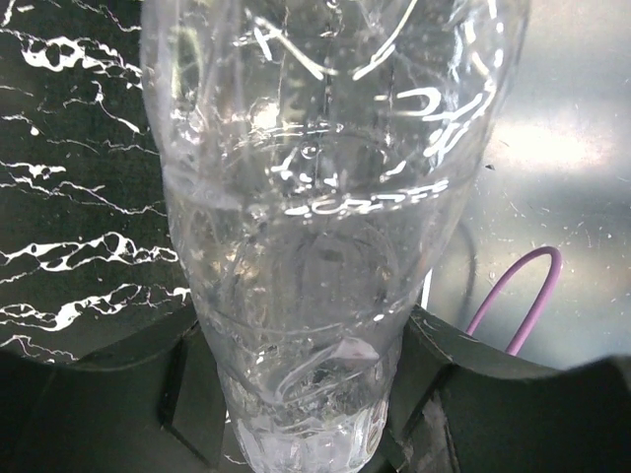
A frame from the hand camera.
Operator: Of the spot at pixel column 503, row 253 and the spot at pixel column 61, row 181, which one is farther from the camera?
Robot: spot at pixel column 503, row 253
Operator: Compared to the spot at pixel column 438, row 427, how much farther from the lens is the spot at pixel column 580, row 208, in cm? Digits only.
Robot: 35.0
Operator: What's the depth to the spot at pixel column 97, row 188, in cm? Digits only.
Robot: 32.5
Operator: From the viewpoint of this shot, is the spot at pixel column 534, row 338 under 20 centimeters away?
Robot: No
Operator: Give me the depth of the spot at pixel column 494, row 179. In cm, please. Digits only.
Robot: 39.9
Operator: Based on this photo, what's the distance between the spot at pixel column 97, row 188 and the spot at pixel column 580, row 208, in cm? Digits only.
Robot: 49.6
